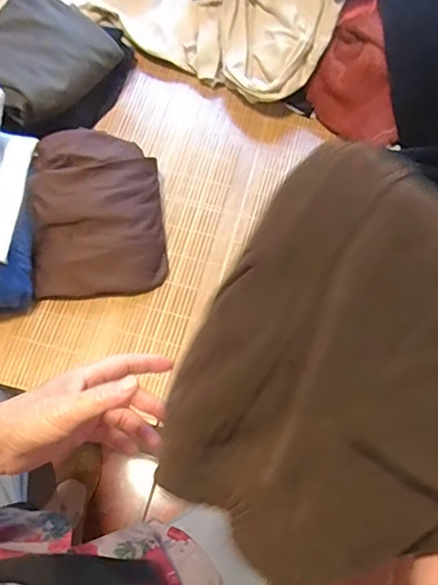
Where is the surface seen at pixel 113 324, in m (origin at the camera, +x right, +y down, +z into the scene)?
(-0.161, 0.056, 0.728)

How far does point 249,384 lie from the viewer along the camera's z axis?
0.907ft

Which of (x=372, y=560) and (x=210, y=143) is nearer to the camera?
(x=372, y=560)

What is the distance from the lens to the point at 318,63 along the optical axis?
863mm

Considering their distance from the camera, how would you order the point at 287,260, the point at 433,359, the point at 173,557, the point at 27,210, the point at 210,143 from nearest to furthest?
the point at 433,359, the point at 287,260, the point at 173,557, the point at 27,210, the point at 210,143

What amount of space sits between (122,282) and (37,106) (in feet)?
0.947

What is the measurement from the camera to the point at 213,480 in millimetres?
290

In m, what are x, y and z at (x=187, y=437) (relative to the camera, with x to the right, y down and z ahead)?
(-0.019, 0.092, 0.285)

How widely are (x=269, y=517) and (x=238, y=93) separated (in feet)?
2.628

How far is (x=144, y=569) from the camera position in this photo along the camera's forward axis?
16.16 inches

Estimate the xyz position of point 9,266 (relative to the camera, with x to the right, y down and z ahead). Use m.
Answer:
(-0.293, -0.029, 0.683)

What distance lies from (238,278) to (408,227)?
0.322 ft

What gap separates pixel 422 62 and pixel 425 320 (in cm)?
67.3

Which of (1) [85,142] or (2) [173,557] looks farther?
(1) [85,142]

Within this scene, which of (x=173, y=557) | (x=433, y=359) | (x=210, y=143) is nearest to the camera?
(x=433, y=359)

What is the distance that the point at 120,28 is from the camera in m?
0.938

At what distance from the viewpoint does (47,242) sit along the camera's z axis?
0.723 m

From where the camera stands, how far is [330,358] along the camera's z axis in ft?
0.848

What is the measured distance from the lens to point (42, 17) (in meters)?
0.848

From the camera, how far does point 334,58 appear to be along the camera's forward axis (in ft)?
2.848

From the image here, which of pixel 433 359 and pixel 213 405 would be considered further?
pixel 213 405

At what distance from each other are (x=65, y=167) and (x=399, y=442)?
2.068ft

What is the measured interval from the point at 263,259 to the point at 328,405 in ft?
0.307
